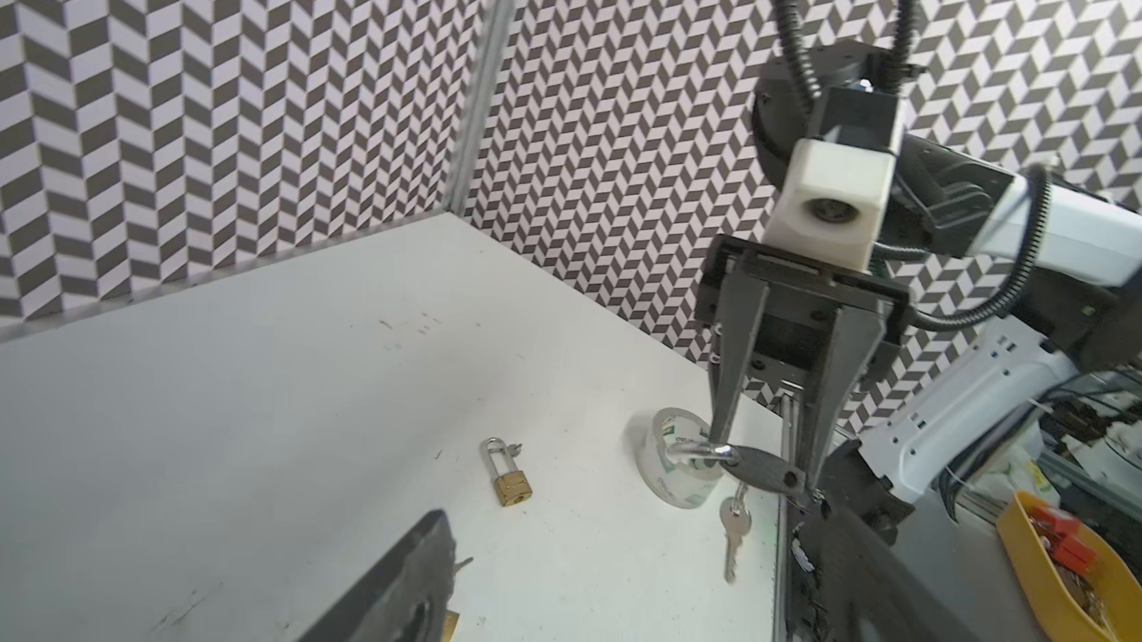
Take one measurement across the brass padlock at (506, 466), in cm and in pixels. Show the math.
Real span ≈ 6.9 cm
Edges: (499, 438), (516, 503)
Span in pixels = √((516 − 499)² + (503 − 438)²) = 67 px
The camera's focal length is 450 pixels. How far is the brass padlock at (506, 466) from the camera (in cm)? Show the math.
Depth = focal length × real span ÷ span in pixels = 450 × 6.9 ÷ 67 = 46.3 cm
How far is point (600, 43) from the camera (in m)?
0.761
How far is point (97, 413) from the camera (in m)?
0.368
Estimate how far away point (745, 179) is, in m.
0.758
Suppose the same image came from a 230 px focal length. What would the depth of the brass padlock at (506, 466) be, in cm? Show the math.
Depth = focal length × real span ÷ span in pixels = 230 × 6.9 ÷ 67 = 23.7 cm
